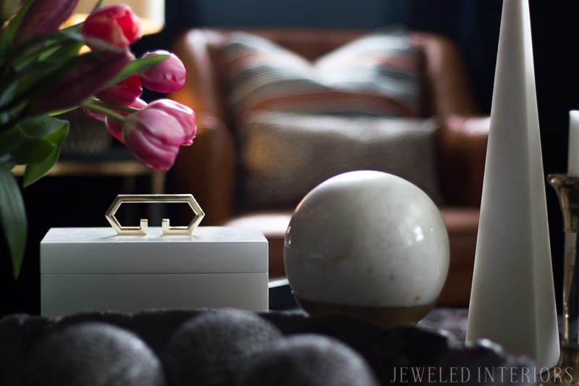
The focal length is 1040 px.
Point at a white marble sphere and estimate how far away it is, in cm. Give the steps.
Position in the image: (366, 244)
Endpoints: (285, 238), (447, 248)
Apparent span = √((447 − 285)² + (248 − 238)²) = 162 px
Physical span ≈ 17.3 cm
Depth = focal length × physical span ÷ apparent span = 1040 × 17.3 ÷ 162 = 111.1 cm
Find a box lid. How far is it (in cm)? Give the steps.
Position in the image: (153, 250)
Endpoints: (40, 253), (266, 250)
Apparent span = √((266 − 40)² + (253 − 250)²) = 226 px
Physical span ≈ 25.1 cm
Depth = focal length × physical span ÷ apparent span = 1040 × 25.1 ÷ 226 = 115.5 cm
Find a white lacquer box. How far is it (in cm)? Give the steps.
Position in the image: (151, 270)
Endpoints: (40, 272), (266, 268)
Apparent span = √((266 − 40)² + (272 − 268)²) = 226 px
Physical span ≈ 25.1 cm
Depth = focal length × physical span ÷ apparent span = 1040 × 25.1 ÷ 226 = 115.5 cm
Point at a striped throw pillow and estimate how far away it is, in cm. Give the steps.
Position in the image: (326, 77)
Endpoints: (229, 76), (418, 79)
Apparent span = √((418 − 229)² + (79 − 76)²) = 189 px
Physical span ≈ 48.6 cm
Depth = focal length × physical span ÷ apparent span = 1040 × 48.6 ÷ 189 = 267.4 cm
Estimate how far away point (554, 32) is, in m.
3.013
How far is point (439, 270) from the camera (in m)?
1.126
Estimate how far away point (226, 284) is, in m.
1.163
